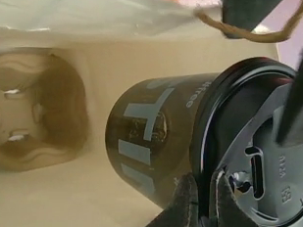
how far away is point column 234, row 171 from the camera in this shot
I need it in cm.
Answer:
14.7 centimeters
How much distance lies between point column 234, row 171 and the cup at pixel column 148, row 136, point to point? I need it in cm.
Answer:
4.7 centimeters
What depth would a depth sensor at the camera report for the cup at pixel column 148, row 136? I need it in cm.
Answer:
17.8 centimeters
Is point column 116, row 158 out past 10 centimeters from the camera?
Answer:
yes
the depth at point column 238, row 16? I need it in cm.
Answer:
18.8 centimeters
Of point column 260, row 194 and point column 43, row 140, is the latter farther from the camera?
Answer:
yes
How far is point column 288, row 124 to point column 260, row 194? I need it in cm.
Answer:
3.9 centimeters
